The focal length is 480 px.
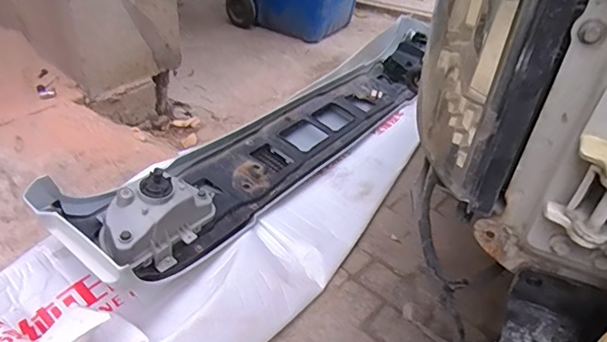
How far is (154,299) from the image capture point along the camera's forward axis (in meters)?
1.039

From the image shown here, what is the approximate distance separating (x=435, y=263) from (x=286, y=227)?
693mm

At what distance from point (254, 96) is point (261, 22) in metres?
0.690

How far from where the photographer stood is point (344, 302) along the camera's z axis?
3.719ft

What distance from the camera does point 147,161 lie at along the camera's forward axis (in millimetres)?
1286

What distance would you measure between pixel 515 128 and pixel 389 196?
1.143 m

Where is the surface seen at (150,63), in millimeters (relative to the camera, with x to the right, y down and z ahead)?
(-487, -343, 1514)

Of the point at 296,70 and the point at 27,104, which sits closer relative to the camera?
the point at 27,104

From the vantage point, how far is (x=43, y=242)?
1.030m

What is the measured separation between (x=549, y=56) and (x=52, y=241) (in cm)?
104.2

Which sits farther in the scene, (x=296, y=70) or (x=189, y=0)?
(x=189, y=0)

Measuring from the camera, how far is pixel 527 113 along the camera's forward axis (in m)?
0.327

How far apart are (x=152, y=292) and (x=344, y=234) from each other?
0.518 meters

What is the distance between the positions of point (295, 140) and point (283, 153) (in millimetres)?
121

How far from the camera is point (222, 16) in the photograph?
2.600m

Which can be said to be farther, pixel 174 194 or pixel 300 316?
pixel 300 316

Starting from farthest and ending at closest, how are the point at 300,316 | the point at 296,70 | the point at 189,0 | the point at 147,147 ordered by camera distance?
1. the point at 189,0
2. the point at 296,70
3. the point at 147,147
4. the point at 300,316

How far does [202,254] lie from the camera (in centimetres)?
105.9

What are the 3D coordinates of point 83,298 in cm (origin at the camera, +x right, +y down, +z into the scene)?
(-45.4, 26.1, 97.8)

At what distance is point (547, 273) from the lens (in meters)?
0.402

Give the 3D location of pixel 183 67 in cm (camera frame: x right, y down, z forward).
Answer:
(-51.3, -44.0, 203.2)

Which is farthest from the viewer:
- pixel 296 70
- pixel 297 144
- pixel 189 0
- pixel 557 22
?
pixel 189 0

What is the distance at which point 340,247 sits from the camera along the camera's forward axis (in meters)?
1.269
